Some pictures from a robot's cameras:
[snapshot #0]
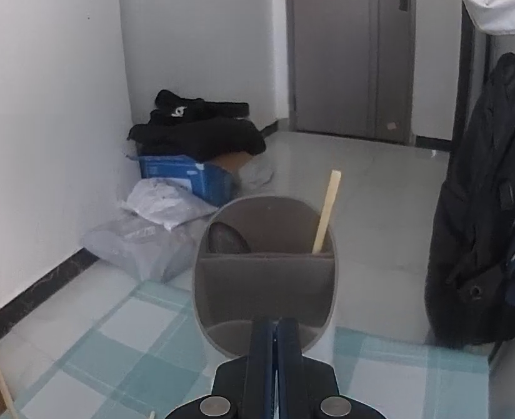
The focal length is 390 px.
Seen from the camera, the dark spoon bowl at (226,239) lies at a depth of 0.309m.
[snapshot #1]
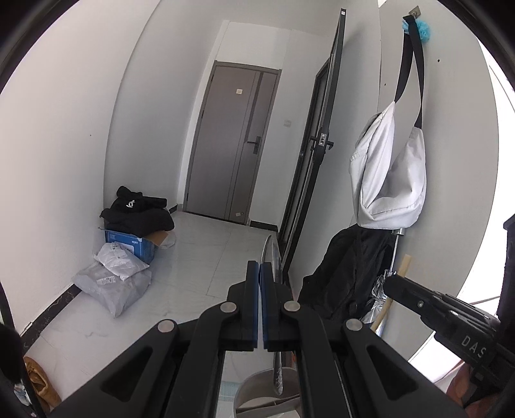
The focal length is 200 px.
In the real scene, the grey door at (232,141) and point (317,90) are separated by 1.143m, point to point.
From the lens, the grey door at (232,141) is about 2.188m away.
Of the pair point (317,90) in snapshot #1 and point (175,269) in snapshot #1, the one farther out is point (317,90) in snapshot #1.
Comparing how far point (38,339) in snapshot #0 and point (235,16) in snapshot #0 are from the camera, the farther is point (235,16) in snapshot #0.
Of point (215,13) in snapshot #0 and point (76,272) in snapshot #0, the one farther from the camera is point (215,13) in snapshot #0.
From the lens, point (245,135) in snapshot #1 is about 2.160m away.
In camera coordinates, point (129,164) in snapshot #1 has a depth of 1.152m.
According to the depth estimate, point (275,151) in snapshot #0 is 2.277m from the camera.
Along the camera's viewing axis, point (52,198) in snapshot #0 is 1.111m out.
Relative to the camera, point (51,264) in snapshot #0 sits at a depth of 1.135m.
